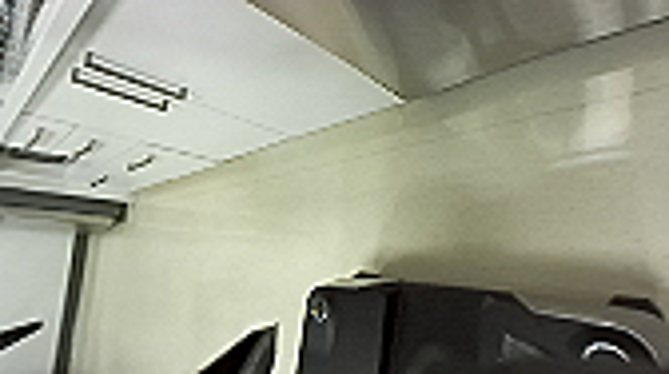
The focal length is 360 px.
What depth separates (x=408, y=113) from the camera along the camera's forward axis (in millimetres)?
1130

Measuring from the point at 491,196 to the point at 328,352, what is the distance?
550 millimetres

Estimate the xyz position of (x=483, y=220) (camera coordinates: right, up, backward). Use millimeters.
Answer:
(382, -87, -917)

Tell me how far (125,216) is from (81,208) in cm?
28.6

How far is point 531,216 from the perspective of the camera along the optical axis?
33.44 inches

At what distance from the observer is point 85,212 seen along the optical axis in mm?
2461

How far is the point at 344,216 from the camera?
122.7cm

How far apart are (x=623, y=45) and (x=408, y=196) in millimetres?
606

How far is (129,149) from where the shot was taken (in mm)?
1533

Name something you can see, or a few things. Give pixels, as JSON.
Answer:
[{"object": "dishwasher", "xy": [467, 29]}]

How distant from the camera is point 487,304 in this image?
0.625 metres

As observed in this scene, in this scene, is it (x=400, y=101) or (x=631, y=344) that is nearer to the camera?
(x=631, y=344)

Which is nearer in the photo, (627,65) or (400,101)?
(627,65)

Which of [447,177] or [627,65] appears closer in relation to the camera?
[627,65]

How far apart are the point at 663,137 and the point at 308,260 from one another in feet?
3.344

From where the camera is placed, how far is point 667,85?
0.730 m

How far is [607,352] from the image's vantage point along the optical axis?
486 millimetres

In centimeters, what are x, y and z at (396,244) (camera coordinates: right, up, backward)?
(18.6, -17.3, -107.1)
